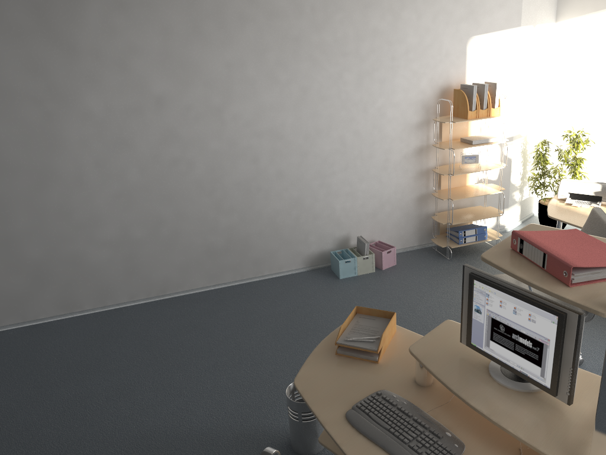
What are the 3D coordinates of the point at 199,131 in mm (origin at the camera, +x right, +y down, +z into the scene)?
(-904, -837, 4567)

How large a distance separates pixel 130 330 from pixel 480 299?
3236 mm

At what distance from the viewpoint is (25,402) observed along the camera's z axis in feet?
11.9

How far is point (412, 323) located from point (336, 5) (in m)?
2.78

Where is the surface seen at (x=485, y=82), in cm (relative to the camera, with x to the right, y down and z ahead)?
(175, -139, 503)

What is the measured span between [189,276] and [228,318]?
71cm

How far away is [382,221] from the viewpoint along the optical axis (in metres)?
5.39

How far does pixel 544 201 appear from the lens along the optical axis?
5.58m

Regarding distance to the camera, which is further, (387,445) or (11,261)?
(11,261)

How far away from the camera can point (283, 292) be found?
489cm

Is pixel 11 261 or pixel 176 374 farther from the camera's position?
pixel 11 261

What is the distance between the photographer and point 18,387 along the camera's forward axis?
12.5ft

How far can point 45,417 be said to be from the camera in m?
3.47

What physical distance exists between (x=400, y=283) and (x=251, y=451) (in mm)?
2322

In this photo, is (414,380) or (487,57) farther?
(487,57)

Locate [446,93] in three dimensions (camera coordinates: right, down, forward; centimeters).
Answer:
(140, -131, 513)

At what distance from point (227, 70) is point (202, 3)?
55 centimetres

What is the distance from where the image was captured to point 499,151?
553 cm

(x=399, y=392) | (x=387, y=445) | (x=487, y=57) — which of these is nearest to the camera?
(x=387, y=445)

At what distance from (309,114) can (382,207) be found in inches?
48.9

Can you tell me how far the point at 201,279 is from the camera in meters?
5.02

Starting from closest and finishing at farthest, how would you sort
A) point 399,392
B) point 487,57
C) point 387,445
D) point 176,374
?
point 387,445 → point 399,392 → point 176,374 → point 487,57

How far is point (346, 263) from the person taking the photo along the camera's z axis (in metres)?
5.03
